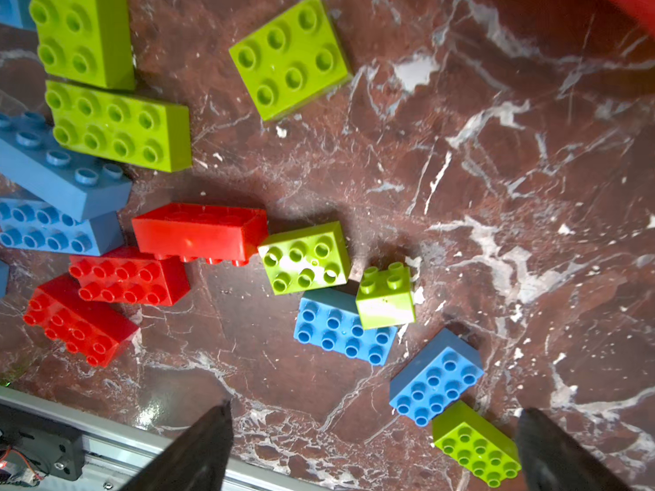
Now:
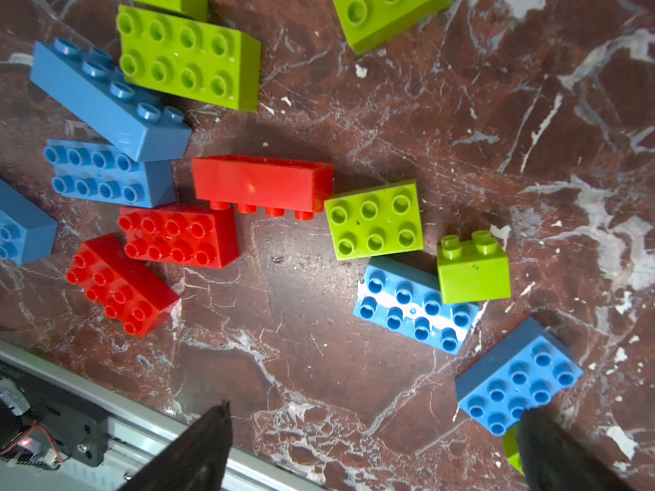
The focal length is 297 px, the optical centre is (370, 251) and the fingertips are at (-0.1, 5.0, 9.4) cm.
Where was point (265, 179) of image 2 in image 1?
[200, 236]
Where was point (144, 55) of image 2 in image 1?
[76, 124]
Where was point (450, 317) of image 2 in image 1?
[374, 336]
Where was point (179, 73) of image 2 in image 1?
[111, 143]
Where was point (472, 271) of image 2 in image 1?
[383, 304]
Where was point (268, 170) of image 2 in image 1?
[202, 228]
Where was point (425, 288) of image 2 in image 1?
[352, 314]
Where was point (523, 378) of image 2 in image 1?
[437, 380]
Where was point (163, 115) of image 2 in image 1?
[101, 175]
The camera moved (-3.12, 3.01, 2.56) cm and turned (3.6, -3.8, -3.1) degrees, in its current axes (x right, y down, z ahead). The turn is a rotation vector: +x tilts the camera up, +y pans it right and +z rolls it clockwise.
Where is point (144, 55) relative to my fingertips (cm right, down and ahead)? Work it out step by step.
Match in image 1: (76, 124)
Lens distortion: small
With the camera's turn undone = (76, 124) rotated by (-3.6, 3.8, 3.1) degrees = (125, 138)
Parallax in y = 138 − 55 = 83 px
Pixels from centre = 138 − 251 = -113 px
Depth = (focal length × move down − pixels from centre × move ahead) ÷ parallax = (297 × 3.01 − (-113) × 2.56) ÷ 83 = (893.97 − (-289.28)) ÷ 83 = 1183.25 ÷ 83 = 14.3 cm
Right of the camera ≈ -10.9 cm
Down from the camera ≈ -8.9 cm
From the fingertips = (right, down, depth) − fingertips = (-10.9, -8.9, 14.3) − (-0.1, 5.0, 9.4) = (-10.8, -13.9, 4.9) cm
Would the fingertips close on that exact spot? no
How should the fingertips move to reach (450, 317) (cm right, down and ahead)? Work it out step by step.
Match in image 1: (374, 336)
Lens distortion: small
With the camera's turn undone = (374, 336) rotated by (-3.6, 3.8, 3.1) degrees = (389, 357)
Parallax in x = 389 − 450 = -61 px
Pixels from centre = 389 − 370 = 19 px
Depth = (focal length × move right − pixels from centre × move ahead) ÷ parallax = (297 × (-3.12) − 19 × 2.56) ÷ (-61) = (-926.64 − 48.64) ÷ (-61) = -975.28 ÷ (-61) = 16.0 cm
Right of the camera ≈ 4.3 cm
Down from the camera ≈ 3.3 cm
From the fingertips = (right, down, depth) − fingertips = (4.3, 3.3, 16.0) − (-0.1, 5.0, 9.4) = (4.4, -1.7, 6.6) cm
Would the fingertips close on that exact spot? no
